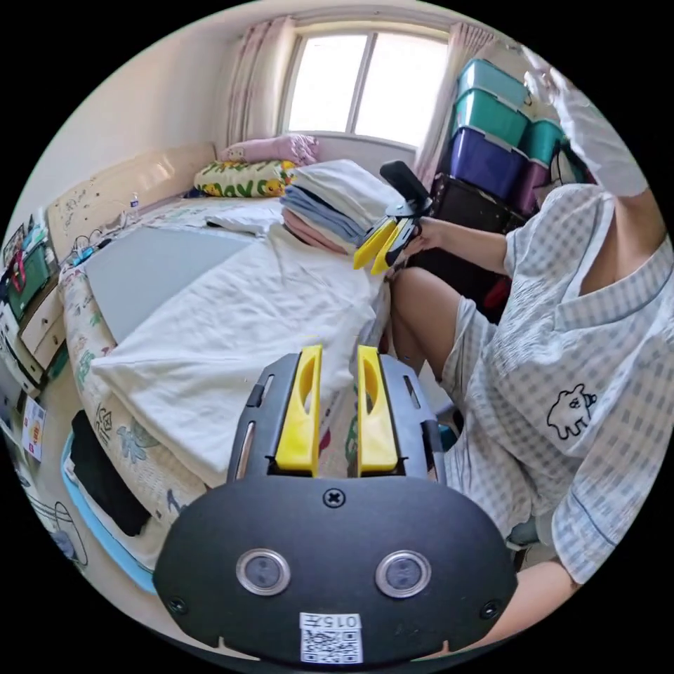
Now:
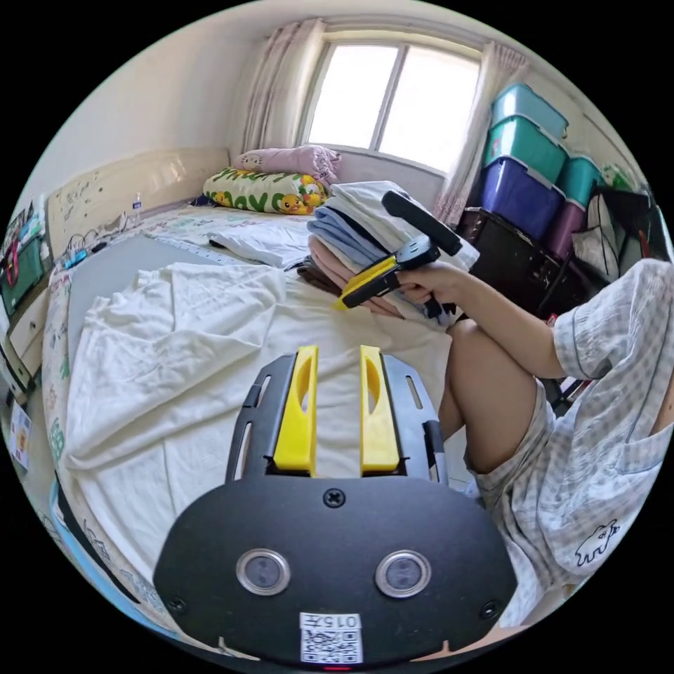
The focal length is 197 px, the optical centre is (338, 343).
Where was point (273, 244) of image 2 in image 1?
[258, 219]
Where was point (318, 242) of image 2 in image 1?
[288, 211]
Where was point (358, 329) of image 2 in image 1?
[313, 262]
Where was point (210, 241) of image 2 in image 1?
[208, 223]
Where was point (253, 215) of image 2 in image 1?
[241, 201]
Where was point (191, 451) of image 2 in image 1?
[199, 324]
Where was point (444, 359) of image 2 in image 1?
[381, 278]
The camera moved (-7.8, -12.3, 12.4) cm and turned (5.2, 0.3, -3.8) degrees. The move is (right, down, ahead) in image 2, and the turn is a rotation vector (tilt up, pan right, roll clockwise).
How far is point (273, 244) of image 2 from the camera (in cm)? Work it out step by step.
Same point in image 1: (258, 219)
Lens distortion: too large to triangulate
Depth ≈ 49.5 cm
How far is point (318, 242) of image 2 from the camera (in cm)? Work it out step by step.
Same point in image 1: (288, 211)
Lens distortion: too large to triangulate
Depth ≈ 38.1 cm
